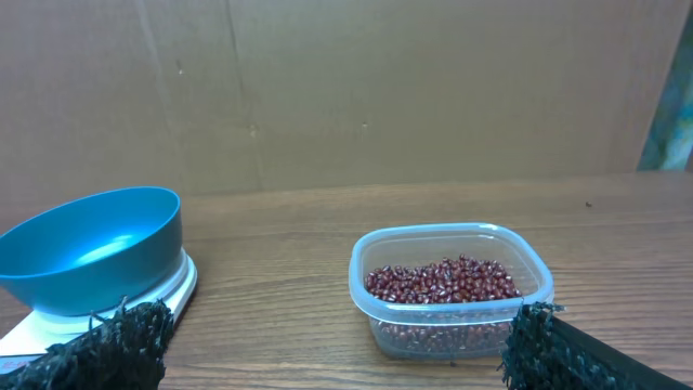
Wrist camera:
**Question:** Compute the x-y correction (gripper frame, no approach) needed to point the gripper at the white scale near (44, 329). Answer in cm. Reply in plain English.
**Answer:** Go 28.2 centimetres to the left and 18.2 centimetres down.

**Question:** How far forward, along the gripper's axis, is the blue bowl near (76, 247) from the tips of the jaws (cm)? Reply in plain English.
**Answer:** Approx. 26.3 centimetres.

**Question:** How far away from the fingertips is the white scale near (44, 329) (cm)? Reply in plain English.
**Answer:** Close to 37.6 centimetres.

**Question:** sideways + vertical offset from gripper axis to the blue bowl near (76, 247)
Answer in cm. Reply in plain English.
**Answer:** To line the gripper up with the blue bowl near (76, 247) in its own frame, it should move 30.8 centimetres to the left and 15.1 centimetres down.

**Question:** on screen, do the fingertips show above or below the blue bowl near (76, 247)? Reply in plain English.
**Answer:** In the image, the fingertips are below the blue bowl near (76, 247).

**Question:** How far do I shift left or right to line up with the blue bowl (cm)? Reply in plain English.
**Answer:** Approximately 30.8 centimetres to the left.

